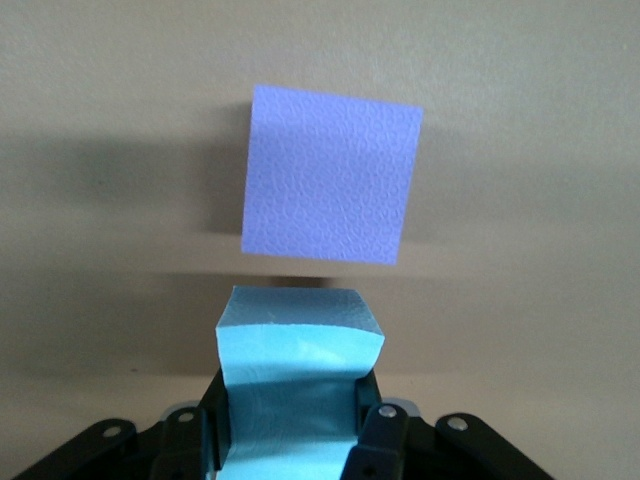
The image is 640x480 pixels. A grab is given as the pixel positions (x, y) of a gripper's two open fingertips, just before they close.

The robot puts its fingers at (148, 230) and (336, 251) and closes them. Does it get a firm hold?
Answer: No

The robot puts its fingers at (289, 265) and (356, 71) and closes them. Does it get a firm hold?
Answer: Yes

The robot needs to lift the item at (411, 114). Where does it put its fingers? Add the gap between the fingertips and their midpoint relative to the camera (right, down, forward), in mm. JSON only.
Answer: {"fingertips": [[223, 161], [413, 183]], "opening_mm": 77, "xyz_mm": [0, -28, 156]}

